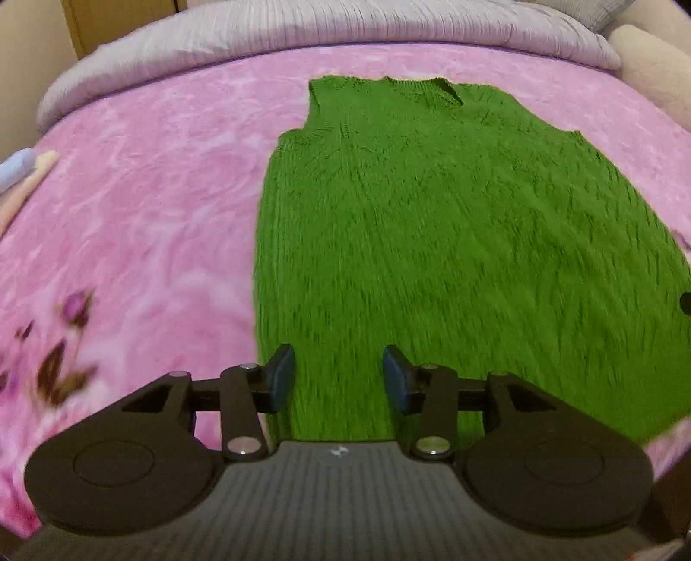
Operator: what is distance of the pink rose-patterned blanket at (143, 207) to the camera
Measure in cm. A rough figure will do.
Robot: Around 28 cm.
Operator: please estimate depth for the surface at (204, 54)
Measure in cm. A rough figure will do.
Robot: It's 61 cm away.
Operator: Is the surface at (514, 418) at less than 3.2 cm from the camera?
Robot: no
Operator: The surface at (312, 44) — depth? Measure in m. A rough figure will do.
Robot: Estimated at 0.65 m.
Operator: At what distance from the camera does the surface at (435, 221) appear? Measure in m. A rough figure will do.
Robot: The depth is 0.22 m.
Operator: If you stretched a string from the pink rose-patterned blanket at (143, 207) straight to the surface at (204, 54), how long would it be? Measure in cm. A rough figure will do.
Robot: Just about 60 cm.
